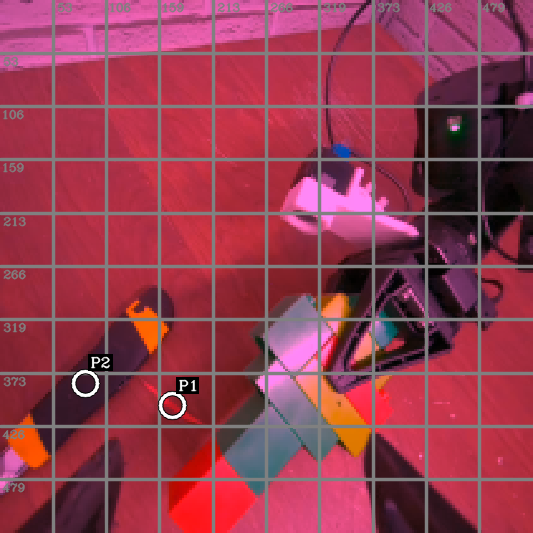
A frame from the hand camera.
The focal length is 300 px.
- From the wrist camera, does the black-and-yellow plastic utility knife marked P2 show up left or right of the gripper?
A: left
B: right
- A
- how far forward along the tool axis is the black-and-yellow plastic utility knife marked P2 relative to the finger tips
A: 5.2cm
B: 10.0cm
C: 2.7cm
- B
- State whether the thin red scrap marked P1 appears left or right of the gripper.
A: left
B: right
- A
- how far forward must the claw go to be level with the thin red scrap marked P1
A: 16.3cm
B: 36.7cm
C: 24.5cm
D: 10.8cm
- D
